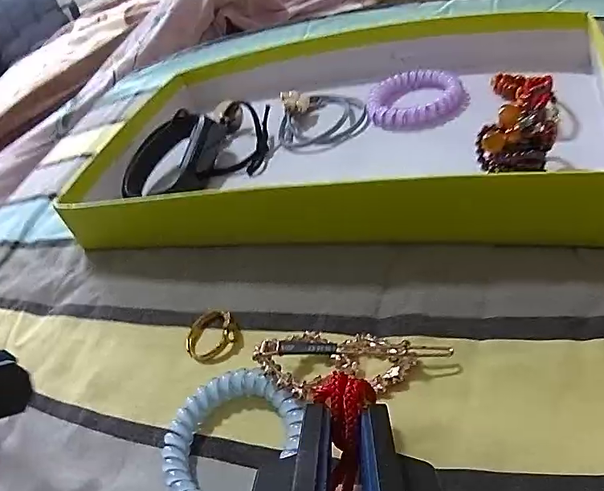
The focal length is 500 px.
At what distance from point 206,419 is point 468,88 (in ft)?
0.685

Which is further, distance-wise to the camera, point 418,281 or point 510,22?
point 510,22

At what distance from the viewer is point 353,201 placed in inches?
6.88

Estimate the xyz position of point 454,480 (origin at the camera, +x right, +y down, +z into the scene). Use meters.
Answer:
(0.040, 0.062, 0.117)

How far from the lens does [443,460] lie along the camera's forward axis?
0.401 feet

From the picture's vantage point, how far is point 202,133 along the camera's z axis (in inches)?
10.53

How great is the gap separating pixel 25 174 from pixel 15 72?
1250 mm

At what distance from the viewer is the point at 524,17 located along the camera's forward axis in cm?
23.5

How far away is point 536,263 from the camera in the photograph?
0.511 feet

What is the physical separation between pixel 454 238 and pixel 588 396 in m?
0.075

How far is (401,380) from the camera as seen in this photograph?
144mm

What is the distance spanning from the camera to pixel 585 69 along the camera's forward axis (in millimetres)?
230

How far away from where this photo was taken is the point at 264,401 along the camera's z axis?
157mm

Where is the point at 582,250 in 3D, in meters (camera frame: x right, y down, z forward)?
(0.097, 0.000, 0.152)

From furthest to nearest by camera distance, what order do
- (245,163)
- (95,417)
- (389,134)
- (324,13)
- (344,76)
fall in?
(324,13), (344,76), (245,163), (389,134), (95,417)

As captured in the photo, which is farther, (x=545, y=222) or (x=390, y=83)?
(x=390, y=83)

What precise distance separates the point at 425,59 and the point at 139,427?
0.247m

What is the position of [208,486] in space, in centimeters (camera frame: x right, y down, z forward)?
(-3.1, 7.5, 14.1)

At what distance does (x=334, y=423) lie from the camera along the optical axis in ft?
0.388

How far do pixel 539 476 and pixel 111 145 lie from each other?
0.289 meters

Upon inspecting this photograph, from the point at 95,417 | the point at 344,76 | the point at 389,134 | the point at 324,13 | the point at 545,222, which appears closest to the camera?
the point at 545,222

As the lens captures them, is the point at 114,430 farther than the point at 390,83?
No

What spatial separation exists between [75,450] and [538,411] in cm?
16.8
